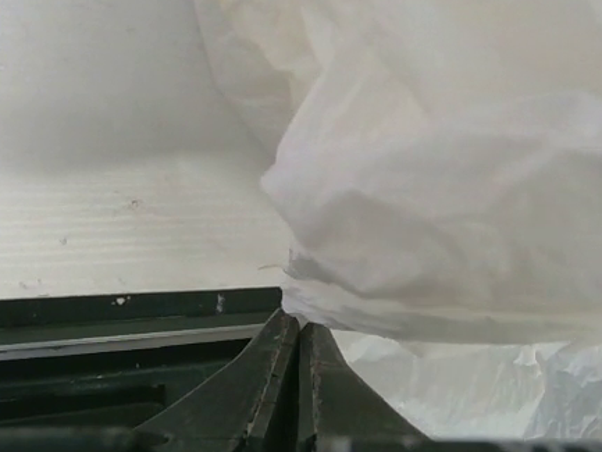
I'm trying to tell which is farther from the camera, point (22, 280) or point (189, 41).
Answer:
Point (22, 280)
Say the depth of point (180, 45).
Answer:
Approximately 0.174 m
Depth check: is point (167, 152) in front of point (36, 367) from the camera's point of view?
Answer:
Yes
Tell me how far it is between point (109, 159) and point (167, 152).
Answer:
Approximately 0.018 m
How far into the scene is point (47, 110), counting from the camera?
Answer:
Approximately 0.172 m
